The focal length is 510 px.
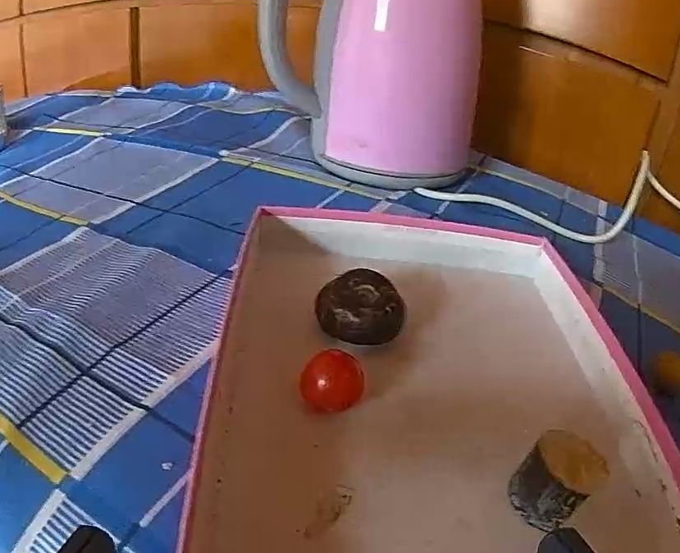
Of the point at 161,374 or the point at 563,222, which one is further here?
the point at 563,222

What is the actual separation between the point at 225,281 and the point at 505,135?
0.407 m

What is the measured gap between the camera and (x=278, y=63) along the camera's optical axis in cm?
39.4

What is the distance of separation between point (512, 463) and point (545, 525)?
0.112 ft

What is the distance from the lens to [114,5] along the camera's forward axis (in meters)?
0.714

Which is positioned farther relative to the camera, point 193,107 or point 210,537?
point 193,107

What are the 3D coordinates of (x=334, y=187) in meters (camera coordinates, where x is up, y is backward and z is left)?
(0.075, -0.419, 0.004)

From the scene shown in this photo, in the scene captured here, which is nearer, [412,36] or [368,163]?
[412,36]

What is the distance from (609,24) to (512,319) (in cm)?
39.6

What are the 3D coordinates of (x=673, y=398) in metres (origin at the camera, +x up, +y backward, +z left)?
(-0.063, -0.252, -0.204)

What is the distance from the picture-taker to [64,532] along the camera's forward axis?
14.6 centimetres

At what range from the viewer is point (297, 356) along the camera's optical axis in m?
0.234

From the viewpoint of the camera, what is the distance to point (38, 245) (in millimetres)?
315

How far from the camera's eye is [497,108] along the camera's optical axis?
545mm

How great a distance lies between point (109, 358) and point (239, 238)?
0.139 metres

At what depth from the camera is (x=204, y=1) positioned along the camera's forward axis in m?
0.657

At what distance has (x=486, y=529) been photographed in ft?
0.536

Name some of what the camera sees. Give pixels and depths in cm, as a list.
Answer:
- small red tomato [330,381]: 19.7 cm
- pink kettle [394,56]: 37.7 cm
- pink-rimmed tray [205,466]: 15.4 cm
- dark round fruit [359,306]: 23.6 cm
